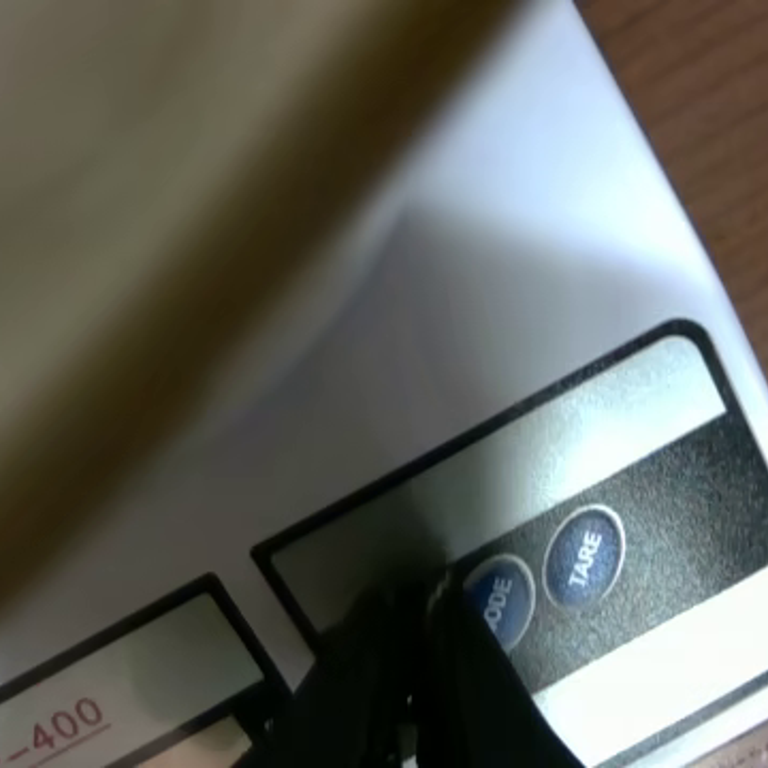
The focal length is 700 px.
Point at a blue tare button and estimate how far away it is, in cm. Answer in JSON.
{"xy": [585, 555], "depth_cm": 9.6}
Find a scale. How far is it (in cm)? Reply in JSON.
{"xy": [519, 429], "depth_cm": 9.3}
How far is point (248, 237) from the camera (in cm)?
9.3
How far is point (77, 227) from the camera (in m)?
0.096
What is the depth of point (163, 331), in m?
0.092
